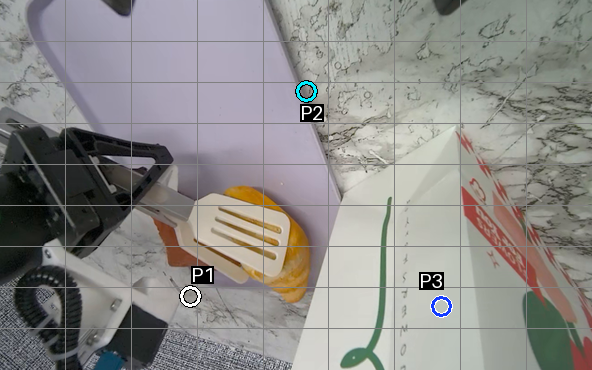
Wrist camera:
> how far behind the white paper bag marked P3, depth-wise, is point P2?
11.4 cm, approximately.
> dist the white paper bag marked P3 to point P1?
Just about 48.4 cm.
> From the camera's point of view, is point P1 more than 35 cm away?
yes
